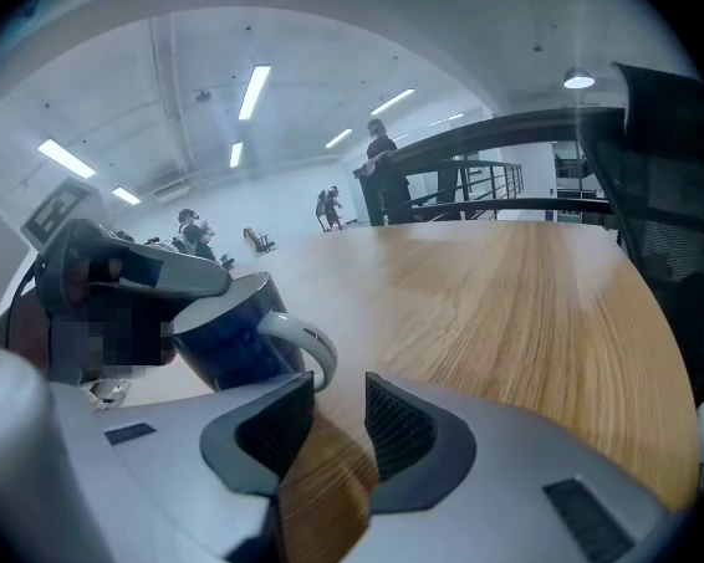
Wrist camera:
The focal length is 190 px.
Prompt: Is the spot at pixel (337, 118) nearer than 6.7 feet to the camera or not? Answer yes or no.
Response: no

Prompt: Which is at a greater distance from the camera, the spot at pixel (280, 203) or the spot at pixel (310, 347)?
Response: the spot at pixel (280, 203)

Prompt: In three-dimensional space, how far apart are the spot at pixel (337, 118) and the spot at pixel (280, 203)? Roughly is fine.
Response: 9 feet

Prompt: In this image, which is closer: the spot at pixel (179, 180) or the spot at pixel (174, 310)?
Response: the spot at pixel (174, 310)

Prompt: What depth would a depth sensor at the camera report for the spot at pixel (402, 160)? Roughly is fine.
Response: 2 feet

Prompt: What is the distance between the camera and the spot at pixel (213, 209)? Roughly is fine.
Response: 14 feet

